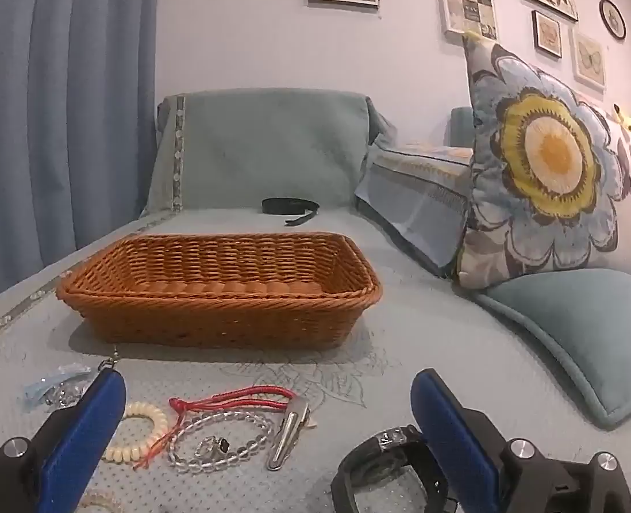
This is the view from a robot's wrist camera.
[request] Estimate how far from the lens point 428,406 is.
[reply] 9.7 centimeters
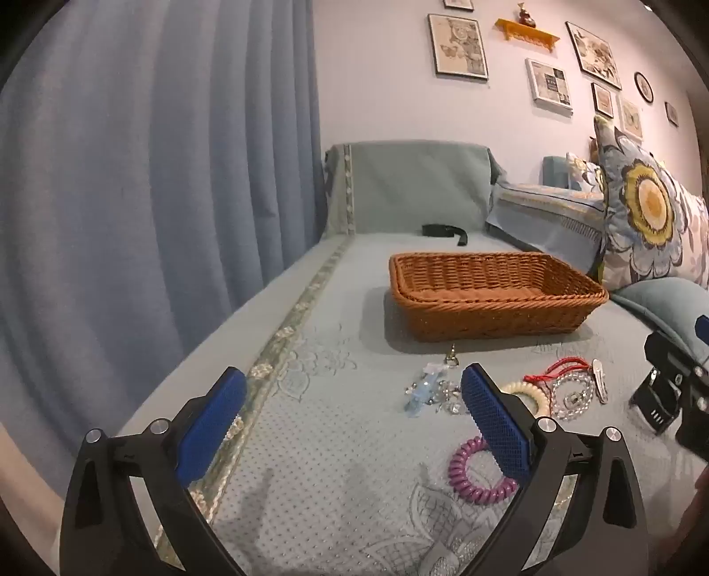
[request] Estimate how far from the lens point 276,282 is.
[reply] 59.6 centimeters
